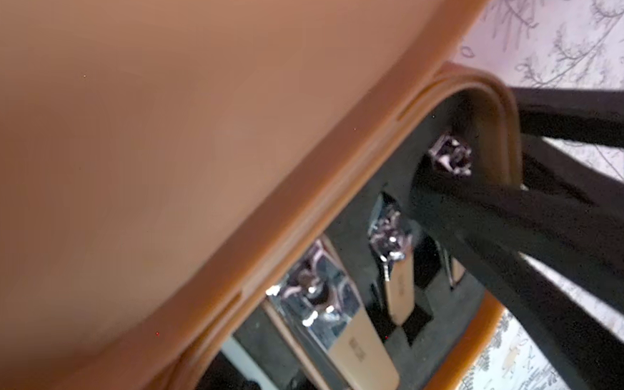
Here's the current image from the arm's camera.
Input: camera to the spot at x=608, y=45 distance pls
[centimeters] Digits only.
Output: 19.4
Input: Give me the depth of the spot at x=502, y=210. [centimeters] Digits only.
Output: 10.9
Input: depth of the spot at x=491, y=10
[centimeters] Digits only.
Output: 12.9
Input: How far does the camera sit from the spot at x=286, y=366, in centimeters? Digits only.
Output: 10.6
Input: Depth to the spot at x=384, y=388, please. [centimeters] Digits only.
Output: 13.8
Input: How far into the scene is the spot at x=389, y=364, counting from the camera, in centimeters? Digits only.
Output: 13.6
